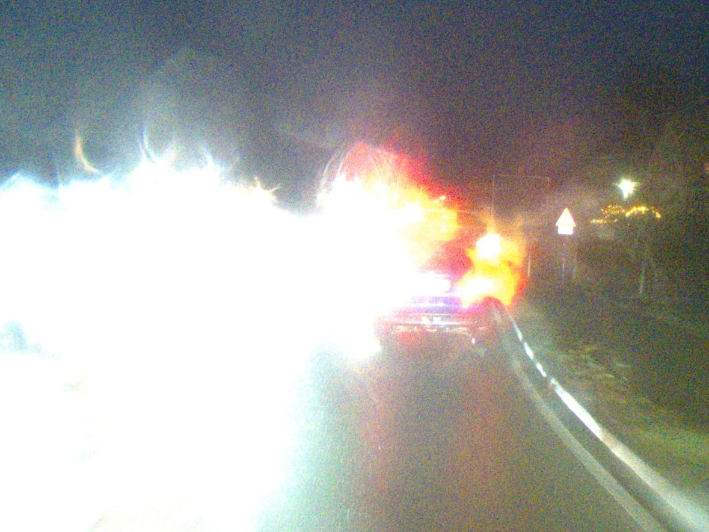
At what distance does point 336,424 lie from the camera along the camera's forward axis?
8.18 m

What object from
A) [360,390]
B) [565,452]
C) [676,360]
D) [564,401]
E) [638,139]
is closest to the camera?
[565,452]

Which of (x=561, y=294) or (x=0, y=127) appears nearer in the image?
(x=0, y=127)

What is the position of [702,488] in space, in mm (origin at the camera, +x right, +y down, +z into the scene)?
(2089, 1273, 5758)

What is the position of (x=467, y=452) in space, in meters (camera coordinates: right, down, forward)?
(0.85, 1.34, 7.30)

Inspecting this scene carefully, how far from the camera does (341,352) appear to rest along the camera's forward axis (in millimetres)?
14027

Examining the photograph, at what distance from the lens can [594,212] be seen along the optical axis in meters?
41.7

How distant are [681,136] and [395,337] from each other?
44.0 ft

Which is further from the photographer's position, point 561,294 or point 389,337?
point 561,294

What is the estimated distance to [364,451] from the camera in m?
7.33

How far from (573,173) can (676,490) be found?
36.8 metres

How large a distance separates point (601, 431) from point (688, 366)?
428 centimetres

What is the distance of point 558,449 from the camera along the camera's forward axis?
24.6 ft

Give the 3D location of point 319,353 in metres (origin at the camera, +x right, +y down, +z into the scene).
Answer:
(-0.51, 1.20, 14.09)

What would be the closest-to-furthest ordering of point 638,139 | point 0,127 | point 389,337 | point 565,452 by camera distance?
point 565,452 < point 389,337 < point 0,127 < point 638,139

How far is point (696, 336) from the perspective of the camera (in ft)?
54.2

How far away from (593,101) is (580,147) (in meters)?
1.95

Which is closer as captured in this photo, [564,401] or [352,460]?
[352,460]

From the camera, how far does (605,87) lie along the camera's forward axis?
41.2 m

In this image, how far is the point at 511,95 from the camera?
41.9 m

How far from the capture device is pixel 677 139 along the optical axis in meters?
23.3

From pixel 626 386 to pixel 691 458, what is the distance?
11.3 feet

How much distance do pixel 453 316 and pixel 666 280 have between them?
39.4m
